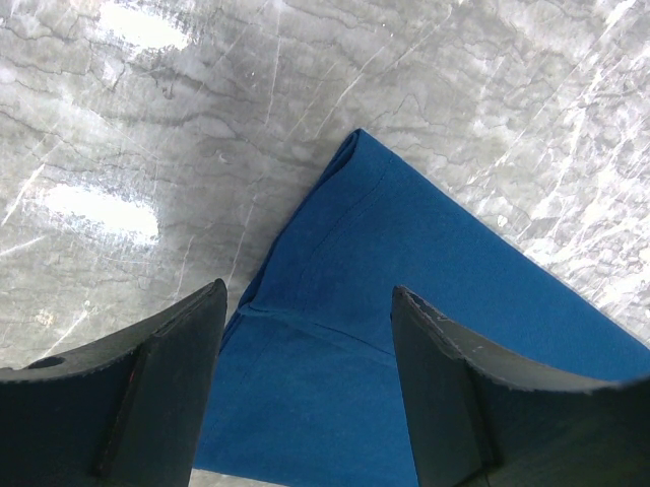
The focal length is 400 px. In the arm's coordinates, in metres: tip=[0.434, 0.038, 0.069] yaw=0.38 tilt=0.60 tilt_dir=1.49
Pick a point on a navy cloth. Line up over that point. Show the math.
Navy cloth: at (306, 410)
Going straight down, the gripper lands at: (284, 251)
Offset right in the picture ≈ 0.014 m
Offset up in the picture ≈ -0.109 m
Picture right, in the arm's axes = (cos(yaw), sin(yaw)) = (cos(0.38), sin(0.38)) = (0.929, 0.371)
Picture up, in the arm's axes = (-sin(yaw), cos(yaw)) = (-0.371, 0.929)
Move = offset right × picture right + offset up × picture up = 0.014 × (0.929, 0.371) + (-0.109) × (-0.371, 0.929) = (0.053, -0.096) m
Goal = tip + move = (0.434, 0.038) + (0.053, -0.096) = (0.487, -0.058) m
Length of the move = √(0.053² + (-0.096)²) = 0.110 m
Lined up already (within 0.02 m)? 0.110 ≥ 0.02, so no
